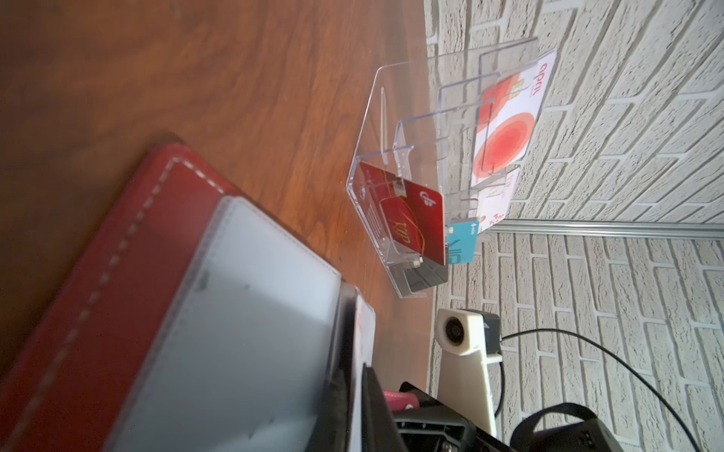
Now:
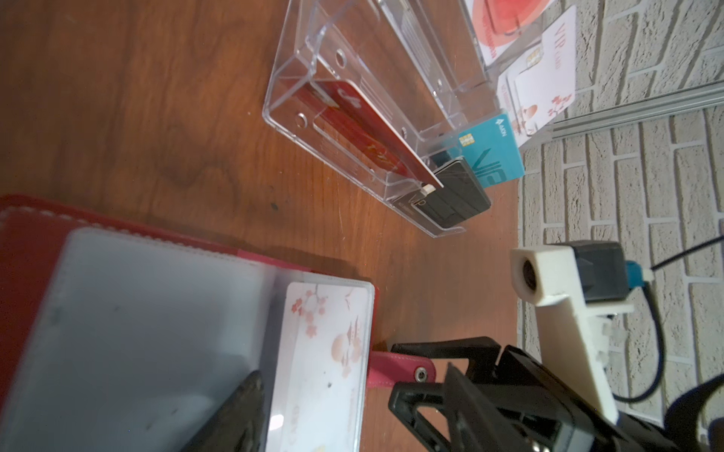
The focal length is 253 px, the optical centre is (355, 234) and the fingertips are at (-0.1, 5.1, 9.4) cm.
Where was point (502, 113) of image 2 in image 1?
[477, 220]
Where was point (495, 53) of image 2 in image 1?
[477, 181]
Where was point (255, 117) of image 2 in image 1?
[342, 186]
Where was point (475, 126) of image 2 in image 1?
[458, 223]
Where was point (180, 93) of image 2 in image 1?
[317, 161]
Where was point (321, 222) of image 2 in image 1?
[356, 275]
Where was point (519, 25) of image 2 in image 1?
[493, 169]
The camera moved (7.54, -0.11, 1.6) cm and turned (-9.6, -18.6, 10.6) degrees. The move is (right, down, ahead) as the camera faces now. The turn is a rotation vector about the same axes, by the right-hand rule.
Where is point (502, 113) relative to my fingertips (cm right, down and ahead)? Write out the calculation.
In image 1: (477, 220)
Lens distortion: small
Without the rotation = (477, 220) rotated by (9.6, 18.6, -10.6) degrees = (598, 128)
Shift in x = 598 - 502 = 96 px
Pixels from centre = 598 - 355 = 243 px
Depth = (focal length · move right - pixels from centre · move ahead) / shift = (253 · 7.54 - 243 · 1.6) / 96 = (1907.62 - 388.8) / 96 = 1518.82 / 96 = 15.8 cm
Right of the camera ≈ 9.3 cm
Down from the camera ≈ -7.1 cm
Offset = (right, down, depth) - fingertips = (9.3, -7.1, 15.8) - (-0.1, 5.1, 9.4) = (9.4, -12.2, 6.4) cm
Would the fingertips close on that exact spot? no
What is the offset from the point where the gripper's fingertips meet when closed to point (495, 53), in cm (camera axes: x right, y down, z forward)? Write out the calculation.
In image 1: (477, 181)
Lens distortion: small
Without the rotation = (477, 181) rotated by (9.6, 18.6, -10.6) degrees = (594, 75)
Shift in x = 594 - 495 = 99 px
Pixels from centre = 594 - 355 = 239 px
Depth = (focal length · move right - pixels from centre · move ahead) / shift = (253 · 7.54 - 239 · 1.6) / 99 = (1907.62 - 382.4) / 99 = 1525.22 / 99 = 15.4 cm
Right of the camera ≈ 8.6 cm
Down from the camera ≈ -10.4 cm
Offset = (right, down, depth) - fingertips = (8.6, -10.4, 15.4) - (-0.1, 5.1, 9.4) = (8.7, -15.5, 6.0) cm
Would the fingertips close on that exact spot? no
